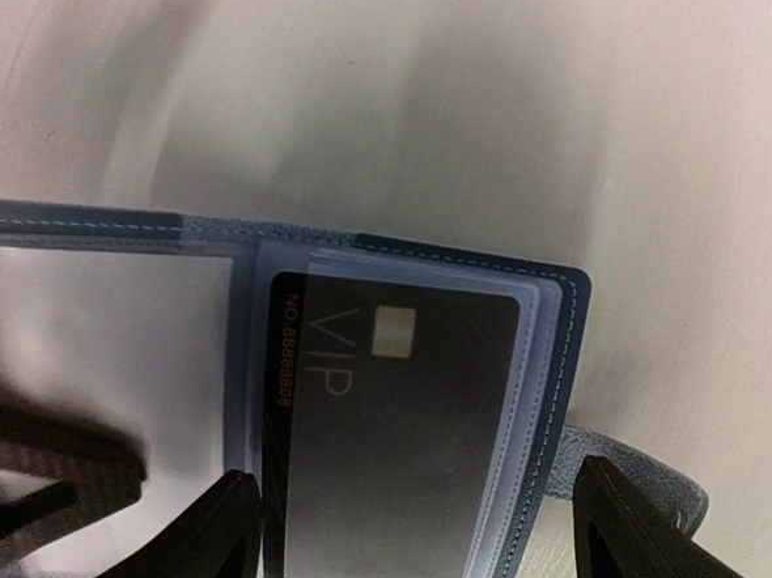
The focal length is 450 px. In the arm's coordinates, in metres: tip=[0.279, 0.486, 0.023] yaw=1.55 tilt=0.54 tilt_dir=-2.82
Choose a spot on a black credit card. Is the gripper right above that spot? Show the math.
Black credit card: pixel (394, 437)
Where the gripper would land: (414, 479)
Error right in the picture ≈ -0.004 m
Error up in the picture ≈ 0.012 m
Picture right, in the arm's axes = (cos(yaw), sin(yaw)) = (cos(1.55), sin(1.55)) = (0.021, 1.000)
Picture up, in the arm's axes = (-sin(yaw), cos(yaw)) = (-1.000, 0.021)
Move = error right × picture right + error up × picture up = -0.004 × (0.021, 1.000) + 0.012 × (-1.000, 0.021) = (-0.012, -0.004) m
Target = tip + move = (0.279, 0.486) + (-0.012, -0.004) = (0.267, 0.482) m
Length of the move = √((-0.012)² + (-0.004)²) = 0.013 m
Lined up (within 0.02 m)? 0.013 < 0.02, so yes
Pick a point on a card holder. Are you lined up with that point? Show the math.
Card holder: pixel (558, 347)
Where the gripper would land: (414, 479)
Error right in the picture ≈ 0.035 m
Error up in the picture ≈ 0.033 m
Picture right, in the arm's axes = (cos(yaw), sin(yaw)) = (cos(1.55), sin(1.55)) = (0.021, 1.000)
Picture up, in the arm's axes = (-sin(yaw), cos(yaw)) = (-1.000, 0.021)
Move = error right × picture right + error up × picture up = 0.035 × (0.021, 1.000) + 0.033 × (-1.000, 0.021) = (-0.032, 0.036) m
Target = tip + move = (0.279, 0.486) + (-0.032, 0.036) = (0.247, 0.522) m
Length of the move = √((-0.032)² + 0.036²) = 0.048 m
Lined up (within 0.02 m)? 0.048 ≥ 0.02, so no
